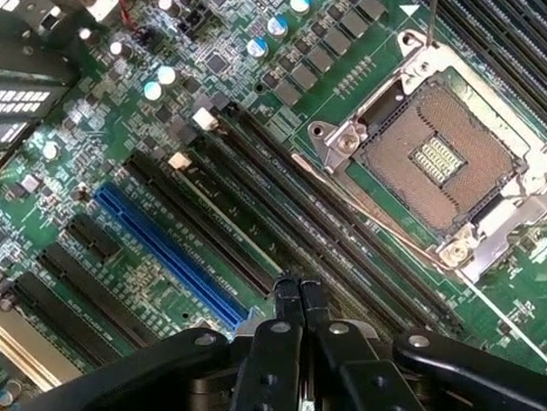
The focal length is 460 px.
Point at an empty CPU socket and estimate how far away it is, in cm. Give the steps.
Pixel: (440, 162)
Edges: (392, 114), (483, 205)
Apparent span = sqrt((483 - 392)^2 + (205 - 114)^2) = 129 px
Physical span ≈ 5.8 cm
Distance from the camera = focal length * physical span / apparent span = 460 * 5.8 / 129 = 20.7 cm
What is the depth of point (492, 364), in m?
0.09
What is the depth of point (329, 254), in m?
0.21
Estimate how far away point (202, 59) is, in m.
0.21
